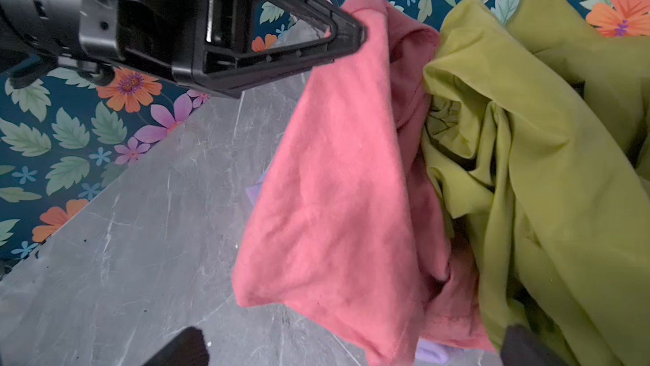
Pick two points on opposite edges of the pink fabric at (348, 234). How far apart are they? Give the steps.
Physical size ≈ 16.5 cm
Endpoints: (320, 66), (370, 365)
Apparent size = √((370 - 320)² + (365 - 66)²) = 303 px
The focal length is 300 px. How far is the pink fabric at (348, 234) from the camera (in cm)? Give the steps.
Depth = focal length × physical size / apparent size = 300 × 16.5 / 303 = 16.3 cm
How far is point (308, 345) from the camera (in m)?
0.307
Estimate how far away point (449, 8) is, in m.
0.436
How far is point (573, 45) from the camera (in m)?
0.319
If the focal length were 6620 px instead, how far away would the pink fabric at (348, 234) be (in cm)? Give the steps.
Depth = focal length × physical size / apparent size = 6620 × 16.5 / 303 = 360.5 cm
